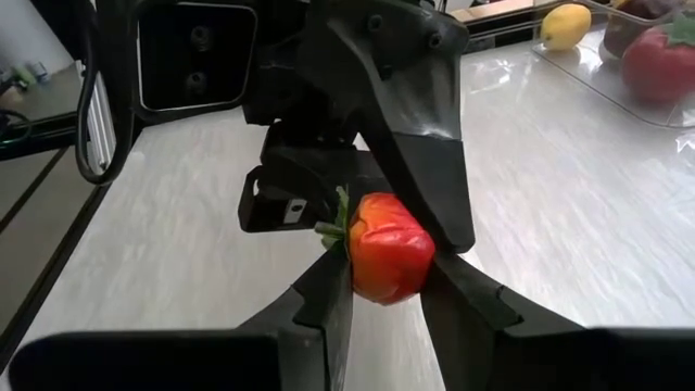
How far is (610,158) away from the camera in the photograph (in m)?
0.302

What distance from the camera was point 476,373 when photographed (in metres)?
0.066

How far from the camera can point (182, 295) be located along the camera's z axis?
0.282 metres

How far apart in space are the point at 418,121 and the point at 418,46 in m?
0.031

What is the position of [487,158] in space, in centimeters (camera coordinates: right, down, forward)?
(12.9, -3.8, 33.2)

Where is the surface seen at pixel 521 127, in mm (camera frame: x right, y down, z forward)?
(173, -72, 354)

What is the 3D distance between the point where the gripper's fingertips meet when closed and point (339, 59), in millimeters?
64

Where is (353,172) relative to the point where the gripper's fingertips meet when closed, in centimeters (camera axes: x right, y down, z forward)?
(-0.9, -2.9, 2.9)

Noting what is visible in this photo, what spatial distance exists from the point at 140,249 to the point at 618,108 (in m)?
0.486

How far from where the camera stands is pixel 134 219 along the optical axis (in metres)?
0.362

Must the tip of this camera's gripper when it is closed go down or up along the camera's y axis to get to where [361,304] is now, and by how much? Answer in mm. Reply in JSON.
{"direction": "down", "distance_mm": 57}

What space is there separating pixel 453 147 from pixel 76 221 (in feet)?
1.398

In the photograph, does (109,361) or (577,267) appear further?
(577,267)

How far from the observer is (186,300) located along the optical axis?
0.279 m

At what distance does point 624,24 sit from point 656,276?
27.7 cm

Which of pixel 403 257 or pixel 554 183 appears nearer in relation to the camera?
pixel 403 257

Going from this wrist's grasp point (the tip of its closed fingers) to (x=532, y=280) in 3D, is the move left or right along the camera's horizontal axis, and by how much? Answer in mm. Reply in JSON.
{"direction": "right", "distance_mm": 113}

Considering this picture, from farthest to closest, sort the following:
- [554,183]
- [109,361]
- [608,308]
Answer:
1. [554,183]
2. [608,308]
3. [109,361]

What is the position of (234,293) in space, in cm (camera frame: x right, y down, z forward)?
(-9.2, 7.5, 27.5)

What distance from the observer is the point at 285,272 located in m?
0.281

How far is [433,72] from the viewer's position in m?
0.117

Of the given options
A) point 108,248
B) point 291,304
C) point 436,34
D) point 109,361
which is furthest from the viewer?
point 108,248

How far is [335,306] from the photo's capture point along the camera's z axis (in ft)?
0.220

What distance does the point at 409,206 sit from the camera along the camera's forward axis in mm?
99

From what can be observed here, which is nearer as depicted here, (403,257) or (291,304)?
(291,304)

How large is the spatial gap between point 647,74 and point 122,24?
0.407m

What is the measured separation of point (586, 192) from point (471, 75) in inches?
8.92
